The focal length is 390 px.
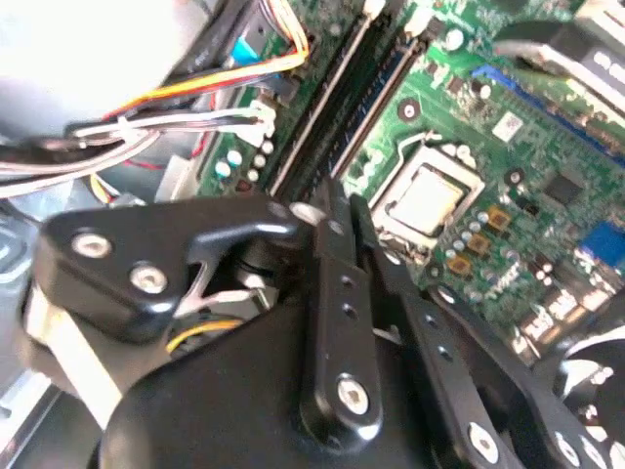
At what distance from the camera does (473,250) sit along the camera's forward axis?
241 mm

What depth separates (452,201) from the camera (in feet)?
0.728

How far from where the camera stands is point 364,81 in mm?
190

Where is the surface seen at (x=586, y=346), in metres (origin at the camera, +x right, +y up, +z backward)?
(0.151, -0.063, -0.210)

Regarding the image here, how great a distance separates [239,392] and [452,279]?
21.8 cm

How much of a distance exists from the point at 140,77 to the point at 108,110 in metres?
0.028

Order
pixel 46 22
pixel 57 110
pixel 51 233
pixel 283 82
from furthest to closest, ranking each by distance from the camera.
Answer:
pixel 57 110, pixel 46 22, pixel 283 82, pixel 51 233

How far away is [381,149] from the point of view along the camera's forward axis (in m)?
0.213

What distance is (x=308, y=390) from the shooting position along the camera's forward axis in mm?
65

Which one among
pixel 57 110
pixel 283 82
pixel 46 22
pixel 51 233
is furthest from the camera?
pixel 57 110

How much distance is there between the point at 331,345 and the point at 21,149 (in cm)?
13.7

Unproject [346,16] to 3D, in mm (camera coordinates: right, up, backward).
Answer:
(16, 101, -181)

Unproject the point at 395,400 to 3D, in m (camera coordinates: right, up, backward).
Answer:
(0.017, -0.034, -0.077)

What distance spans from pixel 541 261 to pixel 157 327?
0.246 metres

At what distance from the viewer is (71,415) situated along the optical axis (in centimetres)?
21.2

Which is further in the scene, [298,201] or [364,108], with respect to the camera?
[298,201]

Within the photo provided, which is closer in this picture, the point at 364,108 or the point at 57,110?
the point at 364,108

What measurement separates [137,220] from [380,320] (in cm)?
6.7

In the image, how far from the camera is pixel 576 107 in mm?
151

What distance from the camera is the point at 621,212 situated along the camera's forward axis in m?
0.232

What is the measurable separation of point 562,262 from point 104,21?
0.984 ft

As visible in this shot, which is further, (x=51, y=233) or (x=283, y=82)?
(x=283, y=82)

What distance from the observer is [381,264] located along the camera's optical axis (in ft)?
0.398
